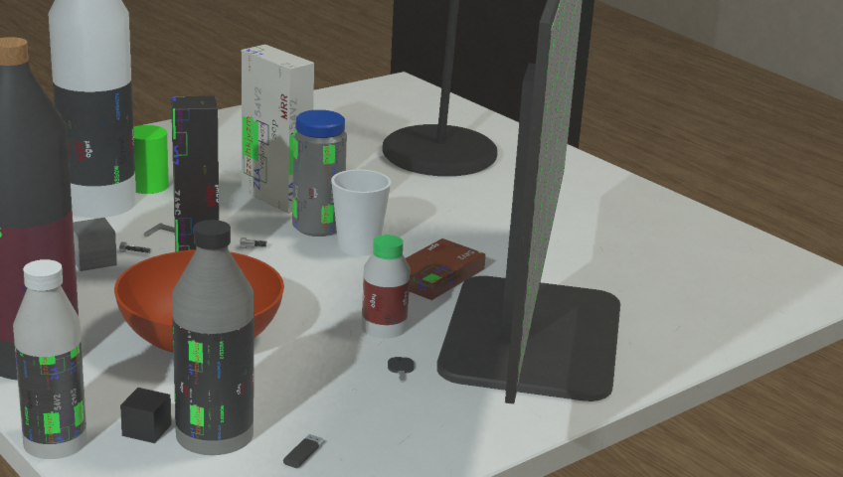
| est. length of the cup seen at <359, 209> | 0.1 meters |
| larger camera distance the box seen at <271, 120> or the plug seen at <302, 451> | the box |
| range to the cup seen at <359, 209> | 1.5 meters |
